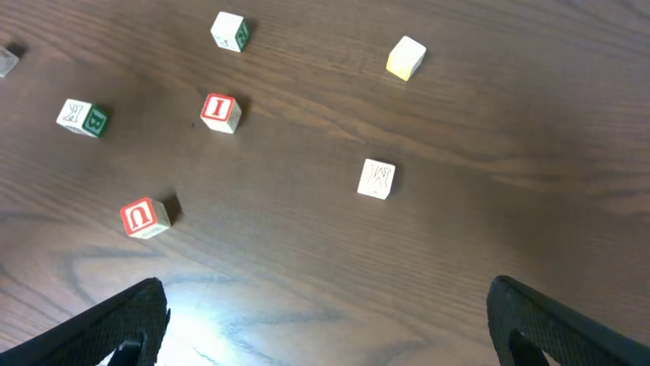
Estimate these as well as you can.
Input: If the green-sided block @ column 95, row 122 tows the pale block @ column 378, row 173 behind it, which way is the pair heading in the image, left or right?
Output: left
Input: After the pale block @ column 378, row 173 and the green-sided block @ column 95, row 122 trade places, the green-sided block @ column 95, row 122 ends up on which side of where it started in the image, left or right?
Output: right
